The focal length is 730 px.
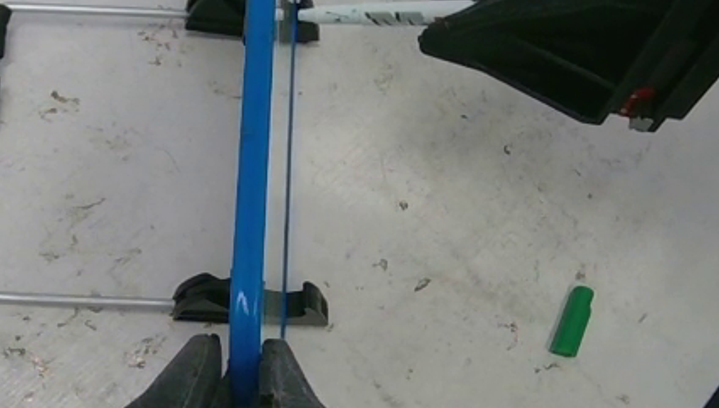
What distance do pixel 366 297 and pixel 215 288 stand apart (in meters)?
0.08

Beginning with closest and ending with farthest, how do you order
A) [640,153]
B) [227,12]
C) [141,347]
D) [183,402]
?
[183,402] < [141,347] < [227,12] < [640,153]

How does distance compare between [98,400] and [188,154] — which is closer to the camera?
[98,400]

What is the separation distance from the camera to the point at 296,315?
35.2 cm

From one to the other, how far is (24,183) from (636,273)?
337 mm

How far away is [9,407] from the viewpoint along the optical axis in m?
0.30

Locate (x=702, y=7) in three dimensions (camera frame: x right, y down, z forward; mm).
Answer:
(106, -61, 250)

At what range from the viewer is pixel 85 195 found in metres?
0.35

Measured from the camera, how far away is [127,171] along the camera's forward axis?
359 millimetres

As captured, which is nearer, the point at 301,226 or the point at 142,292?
the point at 142,292

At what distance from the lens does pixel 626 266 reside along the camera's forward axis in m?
0.44

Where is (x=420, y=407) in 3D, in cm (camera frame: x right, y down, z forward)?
(2.9, 10.1, 36.3)

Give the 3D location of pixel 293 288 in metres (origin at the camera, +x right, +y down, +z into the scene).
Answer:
(-0.034, 0.043, 0.365)

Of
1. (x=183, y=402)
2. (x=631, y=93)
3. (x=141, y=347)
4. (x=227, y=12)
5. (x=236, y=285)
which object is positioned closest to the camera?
(x=183, y=402)

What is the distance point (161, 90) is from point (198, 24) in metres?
0.04

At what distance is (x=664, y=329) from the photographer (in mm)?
428

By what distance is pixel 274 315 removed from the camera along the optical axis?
353 mm

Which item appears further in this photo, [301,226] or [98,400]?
[301,226]

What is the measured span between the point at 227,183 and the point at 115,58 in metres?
0.09

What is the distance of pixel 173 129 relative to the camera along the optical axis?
376 millimetres

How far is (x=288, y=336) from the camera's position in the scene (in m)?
0.35

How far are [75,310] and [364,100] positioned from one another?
0.643ft

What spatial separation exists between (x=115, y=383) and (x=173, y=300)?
47 mm
